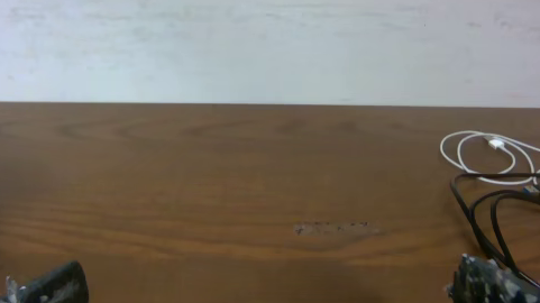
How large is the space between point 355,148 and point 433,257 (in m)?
0.196

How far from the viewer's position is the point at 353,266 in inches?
12.30

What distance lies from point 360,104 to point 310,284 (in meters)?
0.390

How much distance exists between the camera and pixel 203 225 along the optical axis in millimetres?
358

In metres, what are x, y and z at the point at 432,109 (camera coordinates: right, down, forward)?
(0.266, -0.068, 0.602)

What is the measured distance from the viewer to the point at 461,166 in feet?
1.481

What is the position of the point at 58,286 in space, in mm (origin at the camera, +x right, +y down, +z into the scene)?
(-50, 32, 83)

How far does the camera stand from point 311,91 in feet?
1.993

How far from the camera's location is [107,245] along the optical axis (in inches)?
13.11

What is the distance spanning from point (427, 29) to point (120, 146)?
0.477 metres

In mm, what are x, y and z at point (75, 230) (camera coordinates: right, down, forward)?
(-191, 78, 350)

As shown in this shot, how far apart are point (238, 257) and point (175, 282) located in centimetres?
5.8

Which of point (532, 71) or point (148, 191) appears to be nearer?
point (148, 191)

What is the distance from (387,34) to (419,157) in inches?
8.12

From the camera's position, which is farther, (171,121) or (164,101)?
(164,101)

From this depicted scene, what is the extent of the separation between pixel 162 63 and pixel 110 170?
22.2 centimetres

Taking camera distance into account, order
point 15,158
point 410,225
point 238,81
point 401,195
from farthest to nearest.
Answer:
point 238,81 > point 15,158 > point 401,195 > point 410,225

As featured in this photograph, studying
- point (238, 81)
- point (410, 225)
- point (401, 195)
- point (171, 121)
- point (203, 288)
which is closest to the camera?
point (203, 288)

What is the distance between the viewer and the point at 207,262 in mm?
316

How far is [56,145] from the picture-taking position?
1.632ft

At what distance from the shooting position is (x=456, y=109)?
0.602 meters

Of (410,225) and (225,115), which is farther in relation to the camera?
(225,115)

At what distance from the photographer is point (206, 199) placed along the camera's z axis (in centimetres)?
39.5
